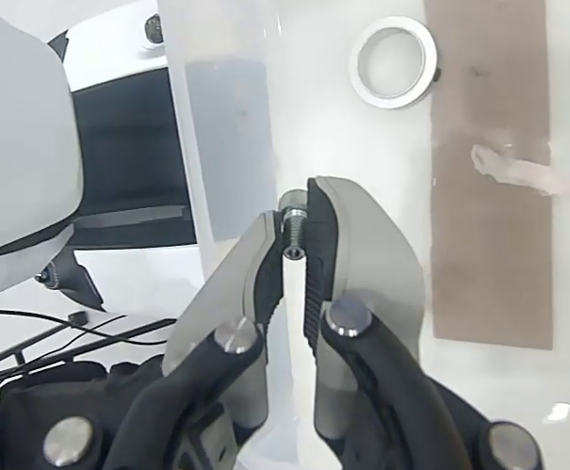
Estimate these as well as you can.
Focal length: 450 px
In this photo, of the surface at (x=480, y=238) and the surface at (x=425, y=395), the more distant one is the surface at (x=480, y=238).
Relative to the camera, the surface at (x=563, y=190) sits at a depth of 22.6 cm.
Between the surface at (x=281, y=64) and the surface at (x=144, y=309), the object deeper in the scene is the surface at (x=144, y=309).
